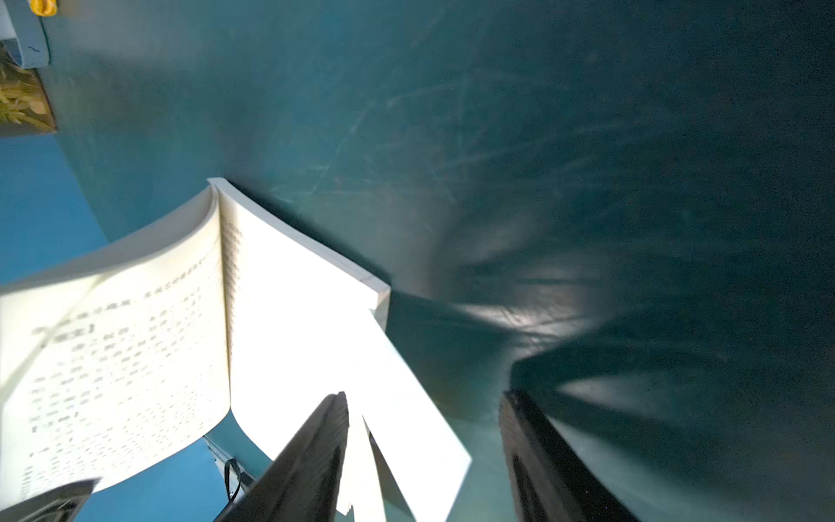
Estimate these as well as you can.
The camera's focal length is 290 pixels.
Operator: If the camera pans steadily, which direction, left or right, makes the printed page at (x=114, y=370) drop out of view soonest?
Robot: right
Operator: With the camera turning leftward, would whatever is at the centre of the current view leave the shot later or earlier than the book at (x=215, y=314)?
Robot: earlier
